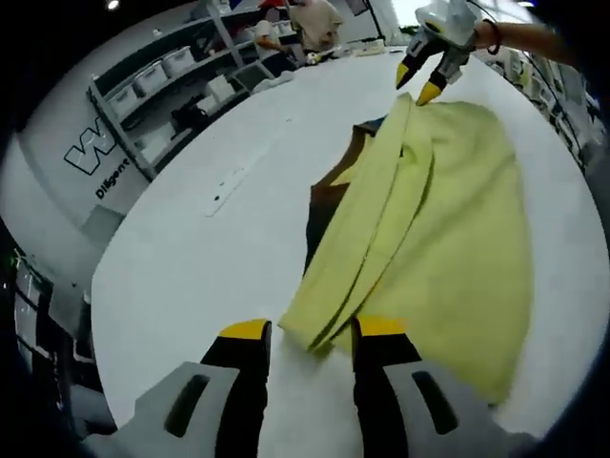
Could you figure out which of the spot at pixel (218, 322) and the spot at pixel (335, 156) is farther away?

the spot at pixel (335, 156)

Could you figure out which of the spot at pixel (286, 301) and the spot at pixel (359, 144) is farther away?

the spot at pixel (359, 144)

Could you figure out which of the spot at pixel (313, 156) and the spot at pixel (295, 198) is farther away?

the spot at pixel (313, 156)

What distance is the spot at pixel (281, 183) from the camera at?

24.5 cm

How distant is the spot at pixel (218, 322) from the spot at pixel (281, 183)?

17.3 cm

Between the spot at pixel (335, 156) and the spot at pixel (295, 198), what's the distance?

7.8 cm

